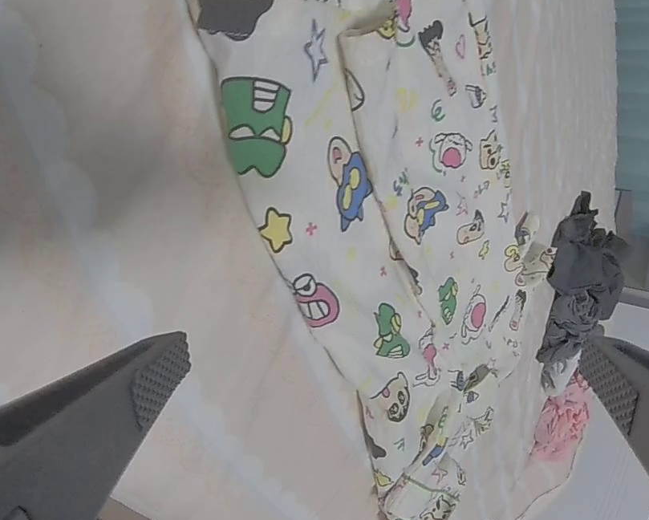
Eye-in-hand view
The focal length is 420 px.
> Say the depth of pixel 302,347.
26.8 centimetres
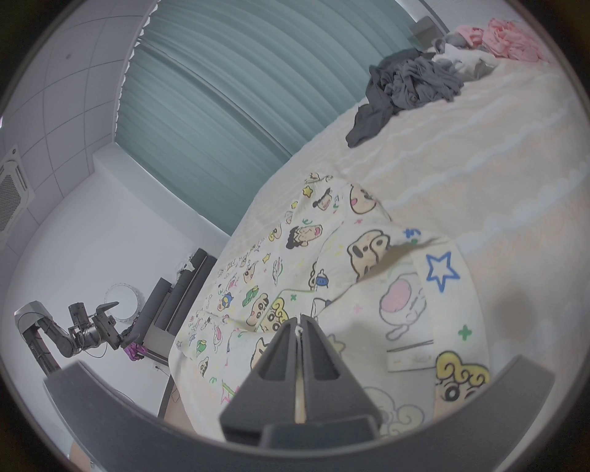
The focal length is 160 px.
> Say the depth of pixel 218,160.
158.5 centimetres
